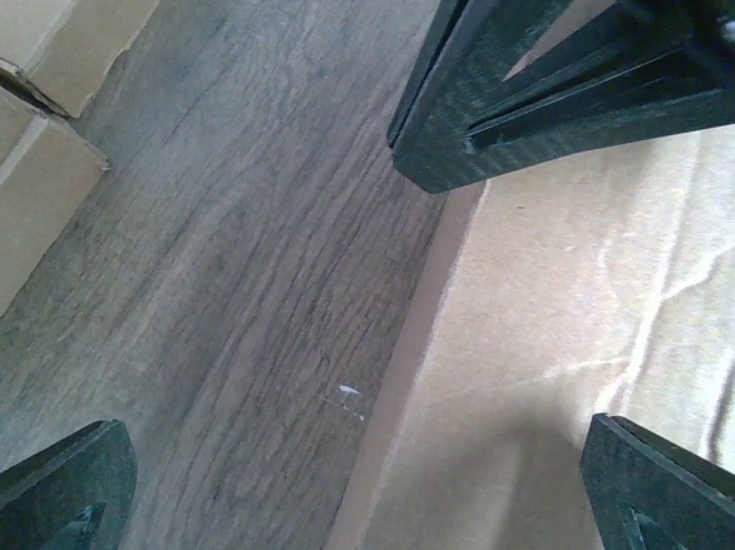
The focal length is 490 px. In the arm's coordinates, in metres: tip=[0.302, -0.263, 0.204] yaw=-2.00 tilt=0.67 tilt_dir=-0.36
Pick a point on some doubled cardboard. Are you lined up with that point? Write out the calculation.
Doubled cardboard: pixel (592, 291)
Where the gripper would land if it went straight down: (379, 407)
Error right in the picture ≈ 0.050 m
Error up in the picture ≈ 0.031 m
Picture right, in the arm's axes = (cos(yaw), sin(yaw)) = (cos(-2.00), sin(-2.00)) = (-0.416, -0.909)
Picture up, in the arm's axes = (-sin(yaw), cos(yaw)) = (0.909, -0.416)
Move = error right · picture right + error up · picture up = 0.050 · (-0.416, -0.909) + 0.031 · (0.909, -0.416) = (0.007, -0.058) m
Target = tip + move = (0.302, -0.263) + (0.007, -0.058) = (0.309, -0.321) m
Length of the move = √(0.007² + (-0.058)²) = 0.058 m
Lined up (within 0.02 m)? 0.058 ≥ 0.02, so no
